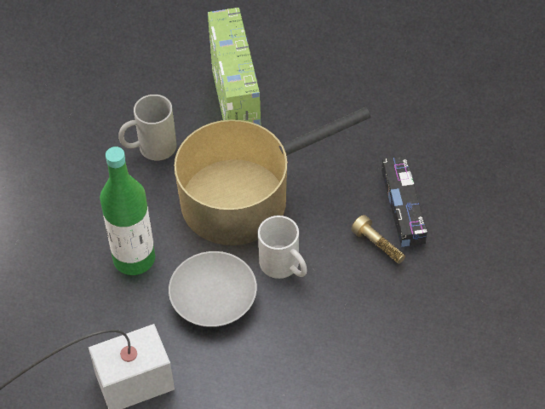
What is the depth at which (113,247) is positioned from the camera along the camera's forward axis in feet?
7.474

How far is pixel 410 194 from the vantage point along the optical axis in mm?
2377

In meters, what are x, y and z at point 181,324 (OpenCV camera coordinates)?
(-0.157, 0.207, 2.271)

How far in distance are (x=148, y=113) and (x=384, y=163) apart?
1.480 feet

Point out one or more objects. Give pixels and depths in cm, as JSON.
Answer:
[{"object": "mug", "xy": [280, 248], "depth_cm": 224.8}]

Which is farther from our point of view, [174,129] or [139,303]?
[174,129]

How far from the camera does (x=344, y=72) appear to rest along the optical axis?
2598 millimetres

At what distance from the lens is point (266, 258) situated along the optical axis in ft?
7.488

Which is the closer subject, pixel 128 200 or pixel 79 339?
pixel 79 339

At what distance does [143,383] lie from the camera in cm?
214.0

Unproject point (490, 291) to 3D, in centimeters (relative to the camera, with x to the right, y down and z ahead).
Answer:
(38.0, 15.3, 229.9)

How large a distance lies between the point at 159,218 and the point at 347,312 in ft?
1.288

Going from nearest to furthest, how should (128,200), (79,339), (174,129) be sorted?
(79,339) → (128,200) → (174,129)

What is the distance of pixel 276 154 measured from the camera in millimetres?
2392

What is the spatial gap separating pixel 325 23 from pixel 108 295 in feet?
2.479

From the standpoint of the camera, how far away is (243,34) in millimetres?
2437

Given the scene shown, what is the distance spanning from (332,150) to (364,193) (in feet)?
0.384

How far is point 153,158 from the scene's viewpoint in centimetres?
247.6
